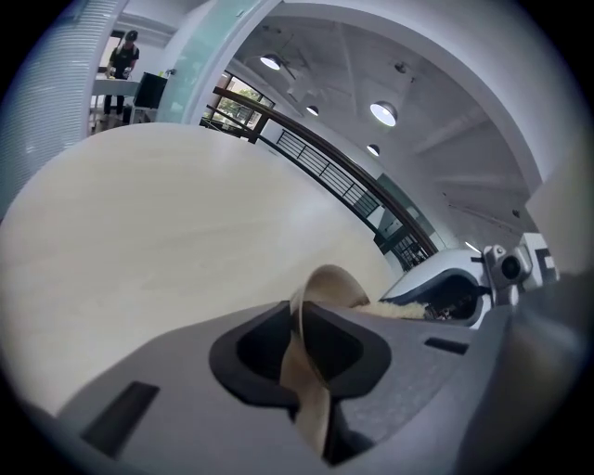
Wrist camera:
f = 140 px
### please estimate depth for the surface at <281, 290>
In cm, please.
roughly 16.7 centimetres

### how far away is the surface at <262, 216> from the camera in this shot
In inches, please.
roughly 9.8 inches

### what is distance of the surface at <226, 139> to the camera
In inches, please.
roughly 17.0 inches

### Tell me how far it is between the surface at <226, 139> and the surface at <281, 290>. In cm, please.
roughly 55.6 centimetres

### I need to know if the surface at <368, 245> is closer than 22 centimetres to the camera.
no

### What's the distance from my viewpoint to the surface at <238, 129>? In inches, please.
roughly 130.6 inches

